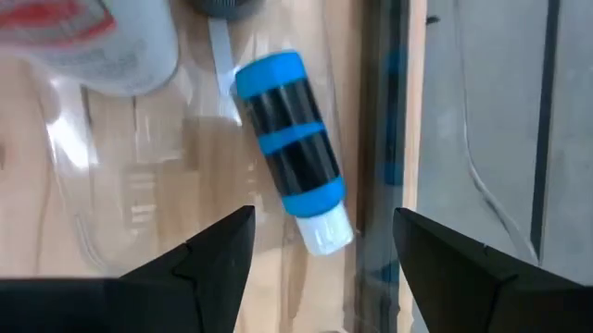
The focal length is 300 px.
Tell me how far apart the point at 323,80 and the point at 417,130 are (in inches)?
2.47

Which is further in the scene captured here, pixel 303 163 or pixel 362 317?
pixel 362 317

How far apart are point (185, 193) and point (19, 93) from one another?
86 mm

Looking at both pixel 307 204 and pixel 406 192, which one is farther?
pixel 406 192

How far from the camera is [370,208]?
0.619 feet

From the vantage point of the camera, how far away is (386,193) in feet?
0.607

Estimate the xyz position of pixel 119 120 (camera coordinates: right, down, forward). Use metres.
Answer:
(-0.087, -0.023, 0.147)

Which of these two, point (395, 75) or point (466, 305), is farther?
point (395, 75)

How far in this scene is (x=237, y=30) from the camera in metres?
0.158

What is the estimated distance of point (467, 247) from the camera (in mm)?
73

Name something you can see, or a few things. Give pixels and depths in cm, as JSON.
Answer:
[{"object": "blue-banded black tube", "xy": [292, 151], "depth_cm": 13.9}]

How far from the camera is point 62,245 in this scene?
0.477 feet

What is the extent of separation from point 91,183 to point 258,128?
8.7 centimetres

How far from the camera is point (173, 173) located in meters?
0.157

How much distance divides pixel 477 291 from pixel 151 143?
0.487 ft

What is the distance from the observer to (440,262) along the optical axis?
7.7 centimetres

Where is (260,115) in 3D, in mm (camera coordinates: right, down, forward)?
(-16, -24, 140)

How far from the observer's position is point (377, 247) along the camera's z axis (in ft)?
0.619
